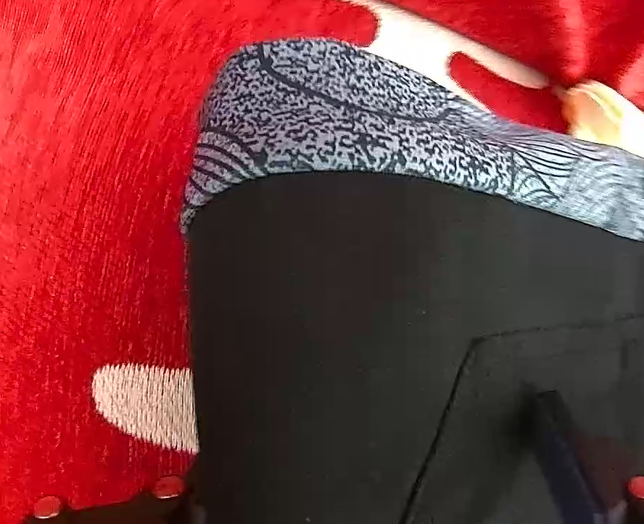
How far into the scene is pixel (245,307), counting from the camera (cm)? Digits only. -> 10.2
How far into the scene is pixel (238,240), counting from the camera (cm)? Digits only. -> 10.8
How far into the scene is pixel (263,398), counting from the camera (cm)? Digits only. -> 9.4
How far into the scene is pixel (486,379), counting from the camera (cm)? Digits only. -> 11.1
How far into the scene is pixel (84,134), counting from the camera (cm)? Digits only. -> 15.9
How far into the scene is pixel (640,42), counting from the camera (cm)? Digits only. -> 16.6
